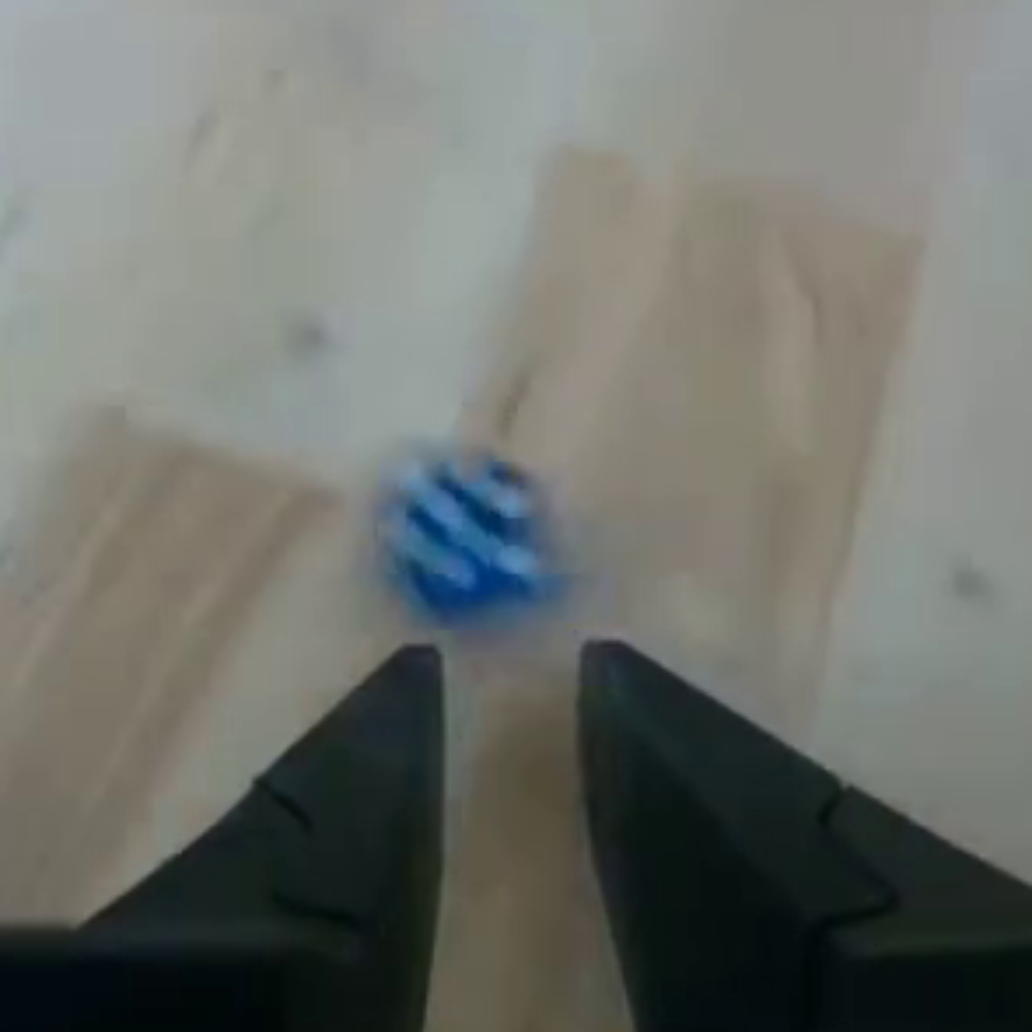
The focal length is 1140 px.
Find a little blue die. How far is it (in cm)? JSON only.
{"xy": [474, 526], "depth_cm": 11.2}
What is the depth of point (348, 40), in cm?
13.3
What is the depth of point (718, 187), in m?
0.126
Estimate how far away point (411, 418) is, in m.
0.119
